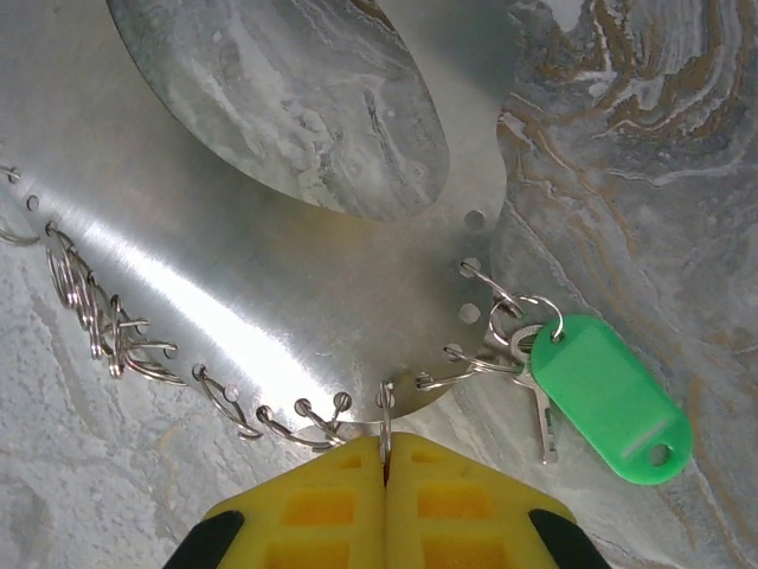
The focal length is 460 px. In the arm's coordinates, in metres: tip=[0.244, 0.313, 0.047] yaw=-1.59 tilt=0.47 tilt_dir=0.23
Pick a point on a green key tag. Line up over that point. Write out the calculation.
Green key tag: pixel (588, 372)
Going straight down, the gripper lands at: (397, 423)
Gap right in the image ≈ 0.047 m
Gap up in the image ≈ 0.013 m
Image right, in the arm's axes = (cos(yaw), sin(yaw)) = (cos(-1.59), sin(-1.59)) = (-0.019, -1.000)
Image up, in the arm's axes = (-sin(yaw), cos(yaw)) = (1.000, -0.019)
Move = gap right × image right + gap up × image up = 0.047 × (-0.019, -1.000) + 0.013 × (1.000, -0.019) = (0.012, -0.047) m
New position = tip + move = (0.244, 0.313) + (0.012, -0.047) = (0.256, 0.266) m
Distance to move = √(0.012² + (-0.047)²) = 0.049 m
Lined up to begin with (within 0.02 m)? 0.049 ≥ 0.02, so no
